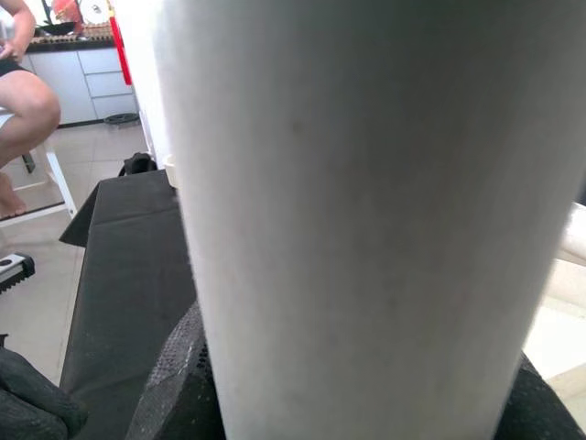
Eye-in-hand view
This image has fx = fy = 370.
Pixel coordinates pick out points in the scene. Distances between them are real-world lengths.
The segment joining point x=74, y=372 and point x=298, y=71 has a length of 338 mm.
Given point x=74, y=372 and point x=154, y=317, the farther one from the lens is point x=154, y=317.
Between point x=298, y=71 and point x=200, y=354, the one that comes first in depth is point x=298, y=71.
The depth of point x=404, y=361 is 54 mm.
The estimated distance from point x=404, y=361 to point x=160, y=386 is 40 mm.
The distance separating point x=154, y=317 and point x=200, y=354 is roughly 316 mm.
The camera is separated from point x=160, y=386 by 62 mm.
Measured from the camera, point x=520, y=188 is 45 mm away.
